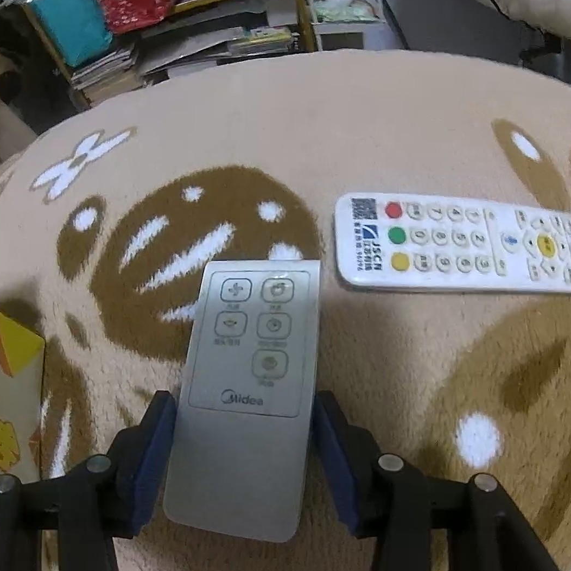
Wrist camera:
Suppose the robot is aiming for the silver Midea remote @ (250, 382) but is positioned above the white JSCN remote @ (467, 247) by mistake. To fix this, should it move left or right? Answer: left
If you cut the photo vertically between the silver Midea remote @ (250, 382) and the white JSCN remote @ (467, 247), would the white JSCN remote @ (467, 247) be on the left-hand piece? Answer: no
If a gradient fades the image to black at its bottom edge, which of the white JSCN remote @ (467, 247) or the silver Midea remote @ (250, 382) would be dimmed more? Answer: the silver Midea remote
